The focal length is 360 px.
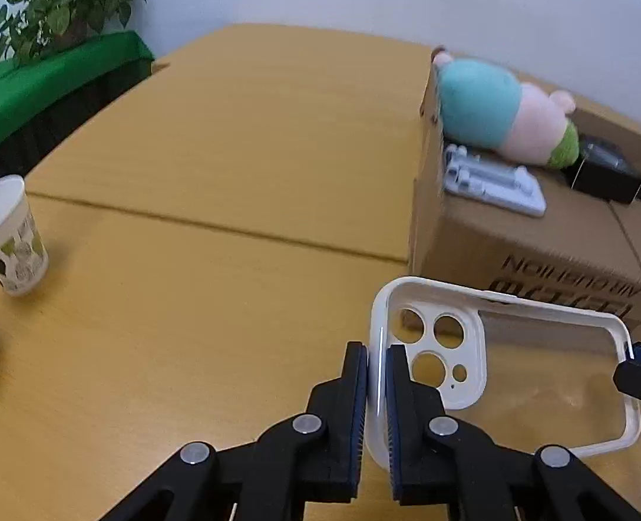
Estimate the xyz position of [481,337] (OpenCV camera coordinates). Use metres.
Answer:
(0.067, 0.033, 0.139)

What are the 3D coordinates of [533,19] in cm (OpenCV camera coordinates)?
(51.6, -62.6, 65.4)

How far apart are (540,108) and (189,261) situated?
0.378 metres

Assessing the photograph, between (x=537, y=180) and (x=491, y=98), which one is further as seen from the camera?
(x=537, y=180)

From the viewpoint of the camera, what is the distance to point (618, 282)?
0.503 feet

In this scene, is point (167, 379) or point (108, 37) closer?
point (167, 379)

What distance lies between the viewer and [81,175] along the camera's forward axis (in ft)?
1.060

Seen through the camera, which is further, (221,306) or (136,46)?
(136,46)

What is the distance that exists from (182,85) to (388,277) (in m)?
0.454

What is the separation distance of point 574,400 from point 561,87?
0.952 meters

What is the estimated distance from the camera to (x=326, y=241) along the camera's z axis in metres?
0.276

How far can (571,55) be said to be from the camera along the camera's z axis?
0.684 meters

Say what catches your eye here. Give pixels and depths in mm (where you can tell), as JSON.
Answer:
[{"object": "black adapter", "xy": [607, 178], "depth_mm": 329}, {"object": "open cardboard box", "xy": [563, 254]}, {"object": "white phone stand", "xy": [492, 184], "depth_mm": 312}]

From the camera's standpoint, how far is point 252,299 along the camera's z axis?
23.8cm

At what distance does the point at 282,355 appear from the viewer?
8.33 inches

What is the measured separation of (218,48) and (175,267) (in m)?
0.596

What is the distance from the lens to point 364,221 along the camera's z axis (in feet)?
0.964

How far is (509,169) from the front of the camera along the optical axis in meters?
0.316
